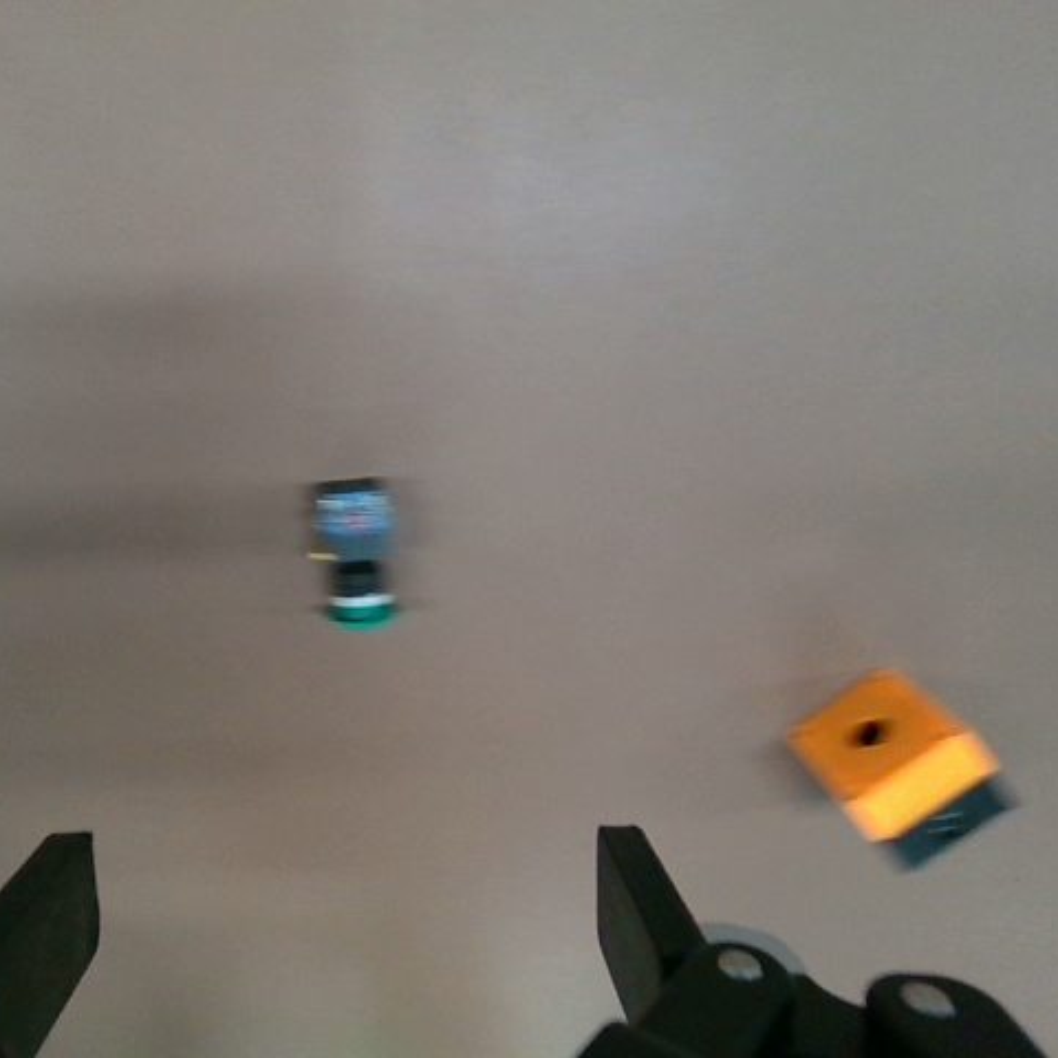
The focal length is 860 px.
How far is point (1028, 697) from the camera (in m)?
0.54
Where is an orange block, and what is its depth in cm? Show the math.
Position in the image: (891, 754)
Opposite edges: (837, 800), (944, 707)
Apparent size = √((944 − 837)² + (800 − 707)²) = 142 px
Actual size ≈ 7.9 cm
Depth = focal length × actual size / apparent size = 860 × 7.9 / 142 = 47.8 cm
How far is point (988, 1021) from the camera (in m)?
0.09
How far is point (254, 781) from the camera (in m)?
0.53
